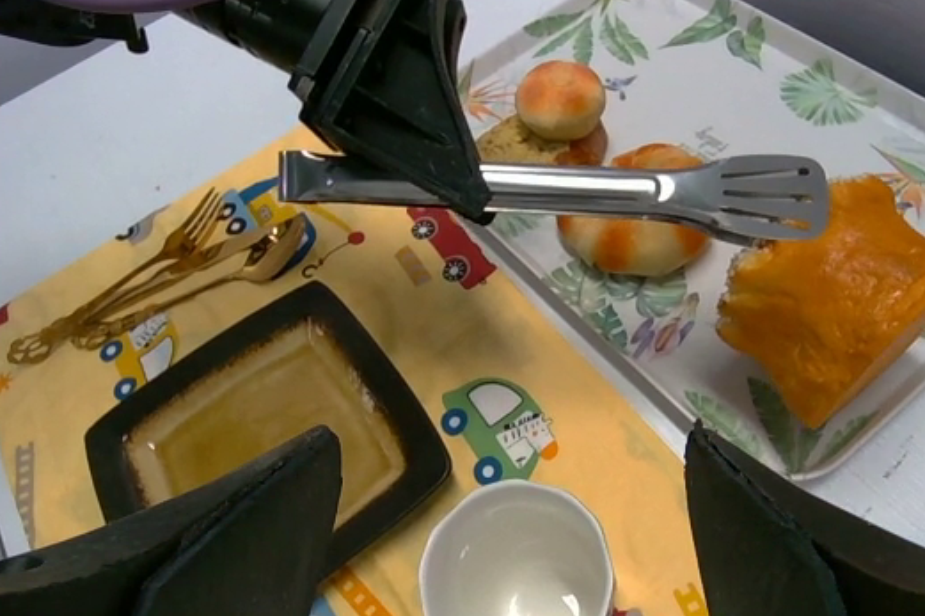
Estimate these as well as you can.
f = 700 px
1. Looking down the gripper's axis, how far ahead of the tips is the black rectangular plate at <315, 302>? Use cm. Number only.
26.2
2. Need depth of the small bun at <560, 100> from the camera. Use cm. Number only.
49.4
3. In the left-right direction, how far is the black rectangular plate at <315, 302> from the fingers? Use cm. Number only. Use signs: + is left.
15.6
